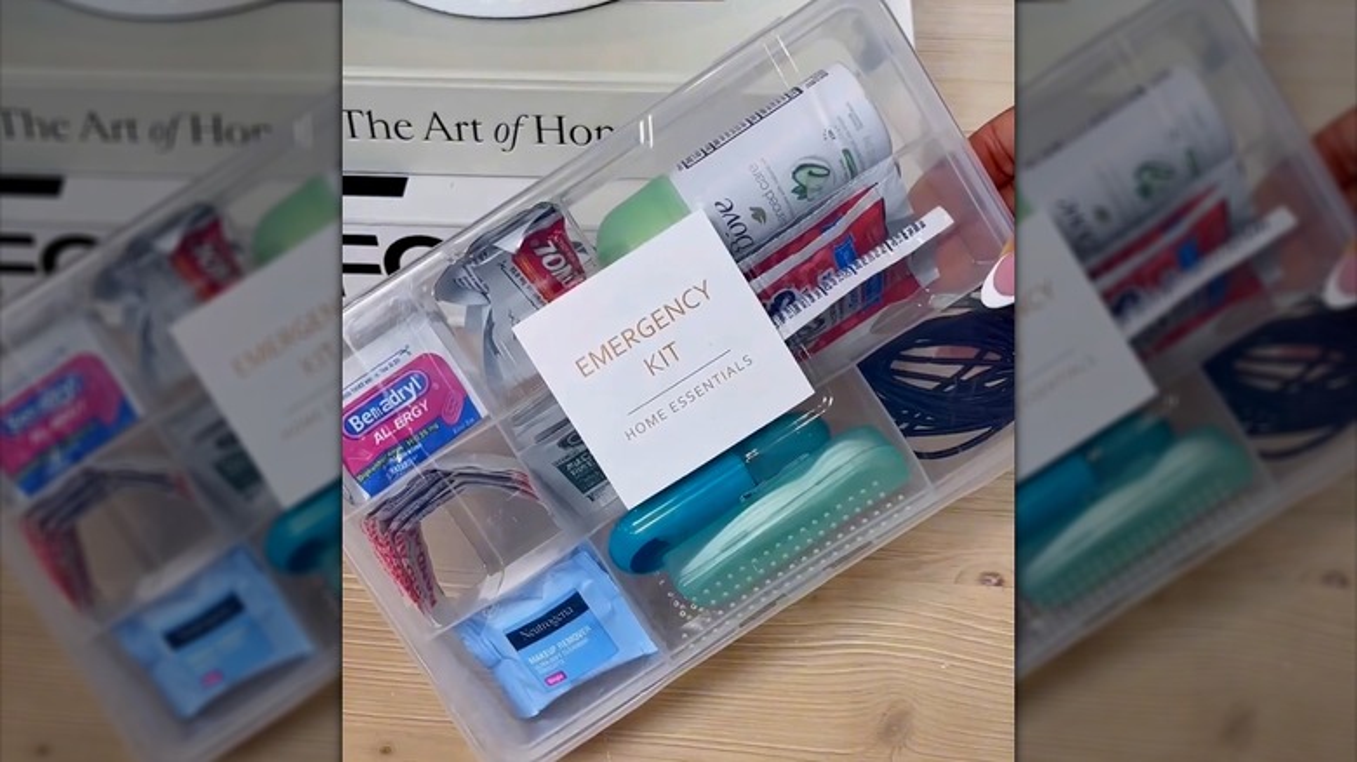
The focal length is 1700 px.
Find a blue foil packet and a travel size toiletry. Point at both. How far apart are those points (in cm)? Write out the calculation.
Blue foil packet: pixel (555, 634), depth ≈ 62.5 cm
Travel size toiletry: pixel (761, 169), depth ≈ 60.8 cm
Gap across the image ≈ 18.5 cm
Depth gap = 62.5 - 60.8 = 1.7 cm
Distance = sqrt(gap across the image^2 + depth gap^2) = sqrt(18.5^2 + 1.7^2) = 18.6 cm
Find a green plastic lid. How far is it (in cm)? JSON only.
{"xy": [639, 220], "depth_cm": 61.7}
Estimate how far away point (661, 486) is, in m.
0.617
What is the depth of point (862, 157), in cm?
60.8
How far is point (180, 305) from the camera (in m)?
0.374
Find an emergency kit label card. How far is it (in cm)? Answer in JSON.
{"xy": [665, 360], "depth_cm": 61.4}
